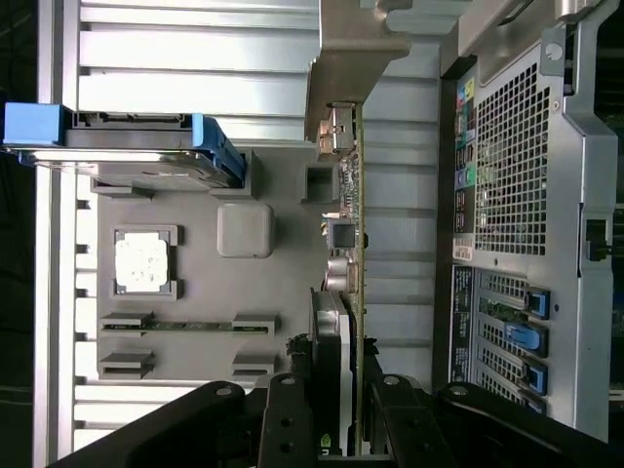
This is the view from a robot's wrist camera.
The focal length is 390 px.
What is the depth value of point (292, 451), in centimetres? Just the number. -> 7.5
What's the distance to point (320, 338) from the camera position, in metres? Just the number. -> 0.127
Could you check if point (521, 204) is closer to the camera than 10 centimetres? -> No
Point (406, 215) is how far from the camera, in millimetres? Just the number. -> 347
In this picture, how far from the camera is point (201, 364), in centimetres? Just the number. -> 34.1
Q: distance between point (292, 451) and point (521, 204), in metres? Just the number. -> 0.212
